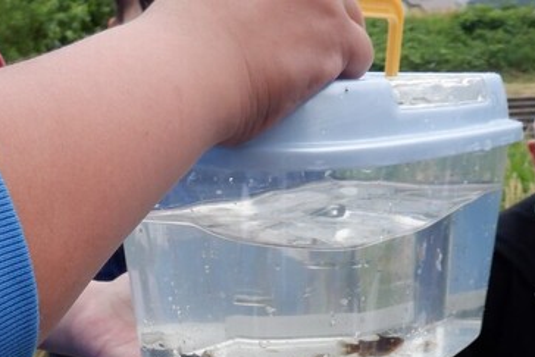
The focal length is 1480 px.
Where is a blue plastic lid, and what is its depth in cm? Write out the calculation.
Location: (382, 124)
Edge pixels: (200, 159), (506, 103)
Size in pixels = sqrt((506 - 200)**2 + (159 - 103)**2) = 311 px
True size ~ 15.2 cm
Depth = focal length * true size / size in pixels = 1480 * 15.2 / 311 = 72.3 cm
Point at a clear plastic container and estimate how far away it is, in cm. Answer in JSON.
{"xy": [328, 244], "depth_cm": 76.2}
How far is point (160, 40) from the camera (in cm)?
64.7
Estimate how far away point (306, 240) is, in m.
0.757
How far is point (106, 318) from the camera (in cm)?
98.9
